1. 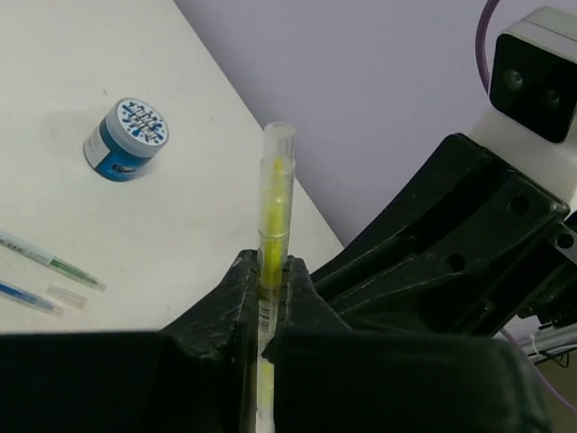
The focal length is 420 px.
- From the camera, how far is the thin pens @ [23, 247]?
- 14.0 inches
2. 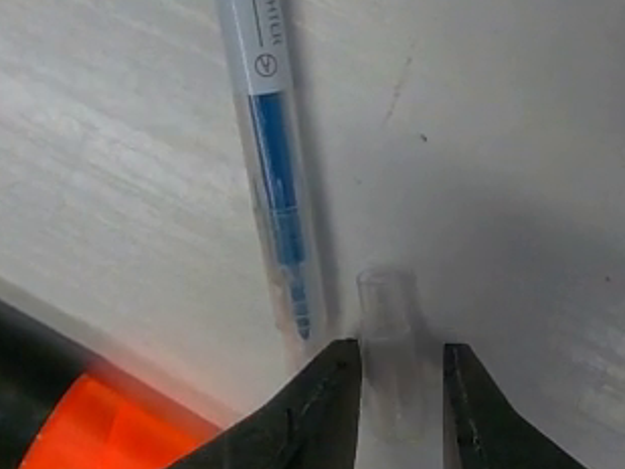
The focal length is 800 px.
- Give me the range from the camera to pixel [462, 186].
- 5.3 inches
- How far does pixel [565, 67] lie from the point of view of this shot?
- 4.9 inches
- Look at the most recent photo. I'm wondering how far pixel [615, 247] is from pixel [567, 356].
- 0.9 inches
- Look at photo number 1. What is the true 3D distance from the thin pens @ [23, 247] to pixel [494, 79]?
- 14.6 inches
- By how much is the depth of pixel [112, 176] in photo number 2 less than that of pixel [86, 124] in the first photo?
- 12.9 inches
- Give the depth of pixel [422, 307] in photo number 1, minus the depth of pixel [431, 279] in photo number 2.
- 1.3 inches
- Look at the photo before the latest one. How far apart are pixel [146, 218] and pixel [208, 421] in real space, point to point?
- 17.4 inches
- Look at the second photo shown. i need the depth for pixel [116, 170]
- 5.8 inches
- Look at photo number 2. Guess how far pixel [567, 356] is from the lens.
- 5.7 inches
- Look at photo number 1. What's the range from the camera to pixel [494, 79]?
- 7.1 inches
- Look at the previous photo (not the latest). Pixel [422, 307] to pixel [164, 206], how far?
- 15.3 inches
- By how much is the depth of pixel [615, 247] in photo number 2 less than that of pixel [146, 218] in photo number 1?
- 13.3 inches
